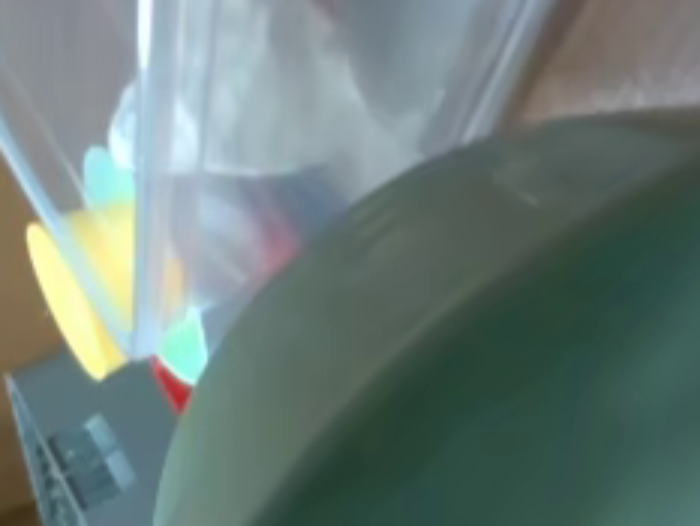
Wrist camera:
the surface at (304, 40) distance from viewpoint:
29.1 centimeters
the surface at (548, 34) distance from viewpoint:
24.8 centimeters
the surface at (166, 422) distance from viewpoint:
68.9 centimeters
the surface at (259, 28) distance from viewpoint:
29.1 centimeters
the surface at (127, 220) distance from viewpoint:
30.7 centimeters
